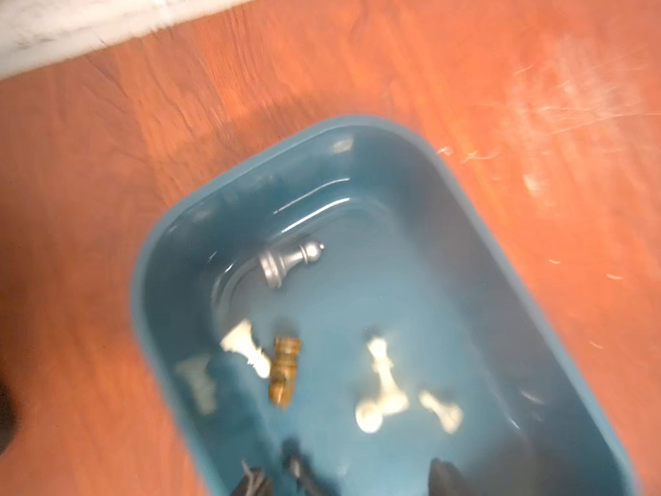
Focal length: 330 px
Input: Along the gripper's pointing direction, would the silver pawn located at (289, 259) lie beyond a 30 centimeters advance? Write 1 for yes and 0 for no.
Output: 0
Input: left/right distance from the fingertips to the silver pawn located at (289, 259)
I need it in cm.
Output: Left: 4.4 centimeters.
